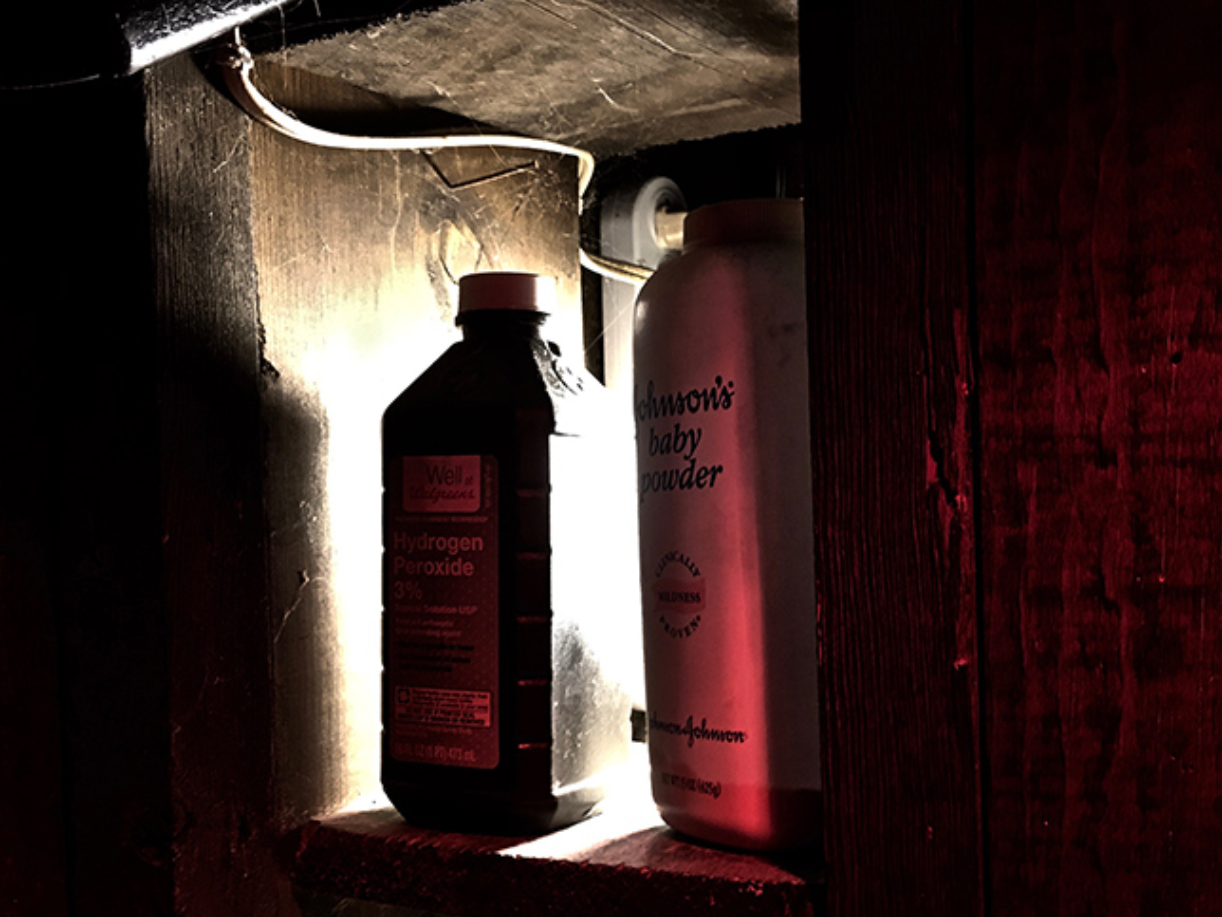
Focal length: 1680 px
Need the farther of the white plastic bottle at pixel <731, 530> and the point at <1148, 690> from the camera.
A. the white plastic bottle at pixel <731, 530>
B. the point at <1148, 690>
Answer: A
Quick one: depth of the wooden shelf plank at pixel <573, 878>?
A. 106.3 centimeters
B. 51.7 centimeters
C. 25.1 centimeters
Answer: B
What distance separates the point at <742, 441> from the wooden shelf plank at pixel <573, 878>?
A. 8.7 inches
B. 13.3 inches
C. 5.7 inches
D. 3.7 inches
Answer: C
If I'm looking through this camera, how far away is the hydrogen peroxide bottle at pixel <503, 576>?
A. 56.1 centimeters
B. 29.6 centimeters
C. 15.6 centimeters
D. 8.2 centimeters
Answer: A
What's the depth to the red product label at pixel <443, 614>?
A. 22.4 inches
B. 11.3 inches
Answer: A
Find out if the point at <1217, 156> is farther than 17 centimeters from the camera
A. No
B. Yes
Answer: B
